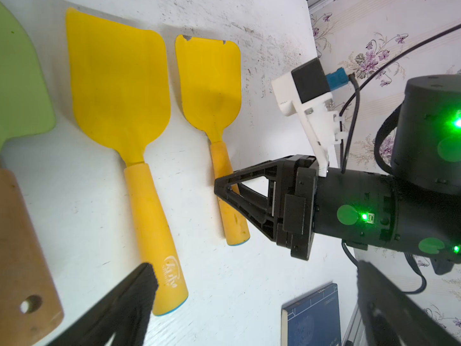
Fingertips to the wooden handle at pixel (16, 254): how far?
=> 119 millimeters.
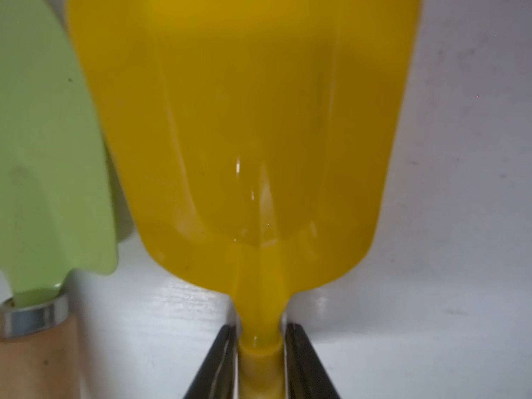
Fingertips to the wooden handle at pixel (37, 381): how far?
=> 75 millimeters.
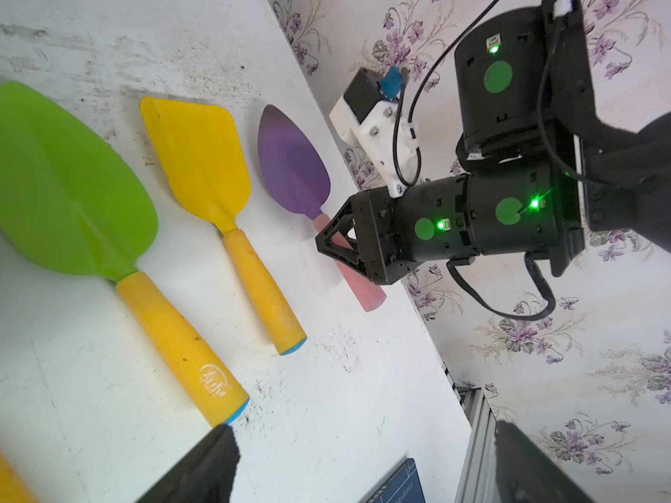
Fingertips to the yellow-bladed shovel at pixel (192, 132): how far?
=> 257 millimeters.
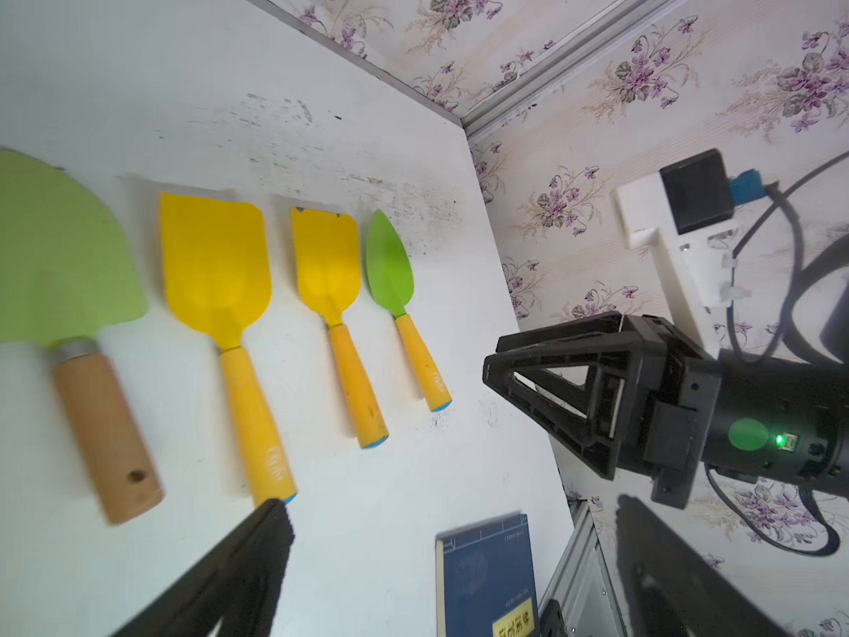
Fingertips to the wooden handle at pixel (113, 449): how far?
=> 192 millimeters.
